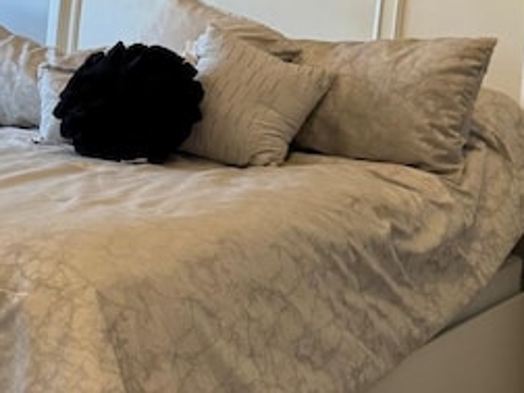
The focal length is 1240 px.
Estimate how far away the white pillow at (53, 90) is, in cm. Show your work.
Edge pixels: (74, 51), (46, 144)
Actual size ≈ 28.1 cm
Size in the image = √((74 − 46)² + (144 − 51)²) = 97 px
Depth = focal length × actual size ÷ size in the image = 1240 × 28.1 ÷ 97 = 359.2 cm
